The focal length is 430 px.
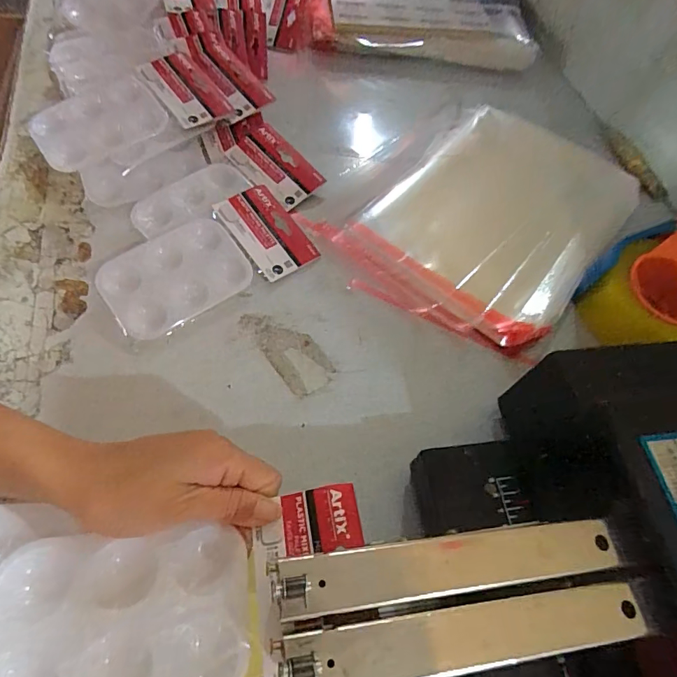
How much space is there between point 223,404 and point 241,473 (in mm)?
117

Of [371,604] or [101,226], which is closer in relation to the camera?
[371,604]

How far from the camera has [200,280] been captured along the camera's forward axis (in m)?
0.395

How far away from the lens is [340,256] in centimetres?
44.2

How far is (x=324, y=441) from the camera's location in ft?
1.142

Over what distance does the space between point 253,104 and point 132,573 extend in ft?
1.537

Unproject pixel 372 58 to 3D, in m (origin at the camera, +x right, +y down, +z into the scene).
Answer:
(0.048, -0.393, 0.604)

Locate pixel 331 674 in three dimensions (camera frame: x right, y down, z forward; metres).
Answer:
(-0.003, 0.142, 0.182)

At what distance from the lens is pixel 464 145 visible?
53.4 cm

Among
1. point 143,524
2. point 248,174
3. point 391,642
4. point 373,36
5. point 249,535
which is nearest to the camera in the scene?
point 391,642

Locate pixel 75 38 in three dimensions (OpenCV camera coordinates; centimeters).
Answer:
(-29.8, -33.9, 48.7)

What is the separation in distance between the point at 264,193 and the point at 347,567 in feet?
1.218

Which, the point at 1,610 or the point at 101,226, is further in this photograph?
the point at 101,226

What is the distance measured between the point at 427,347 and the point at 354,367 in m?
0.072

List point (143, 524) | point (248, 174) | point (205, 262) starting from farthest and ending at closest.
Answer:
1. point (248, 174)
2. point (205, 262)
3. point (143, 524)

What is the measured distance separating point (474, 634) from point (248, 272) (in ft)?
1.065

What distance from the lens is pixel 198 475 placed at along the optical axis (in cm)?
22.7

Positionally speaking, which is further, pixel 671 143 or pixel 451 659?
pixel 671 143

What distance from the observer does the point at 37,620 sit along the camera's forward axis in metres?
0.208

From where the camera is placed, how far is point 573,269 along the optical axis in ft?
1.480

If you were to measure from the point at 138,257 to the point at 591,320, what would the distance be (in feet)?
1.408

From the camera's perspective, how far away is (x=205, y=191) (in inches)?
17.46

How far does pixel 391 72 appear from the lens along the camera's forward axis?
61.1 cm
